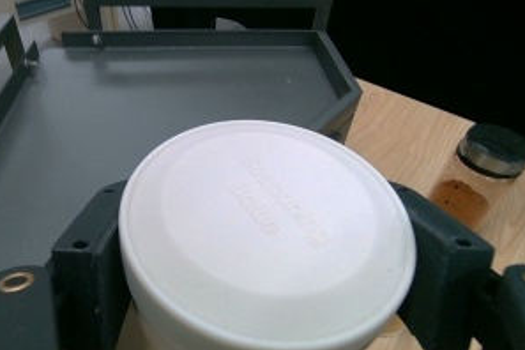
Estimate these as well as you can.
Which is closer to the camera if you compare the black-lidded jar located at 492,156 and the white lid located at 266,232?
the white lid
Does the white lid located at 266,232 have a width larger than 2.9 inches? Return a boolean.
false
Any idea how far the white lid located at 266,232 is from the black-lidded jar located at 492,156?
355 millimeters
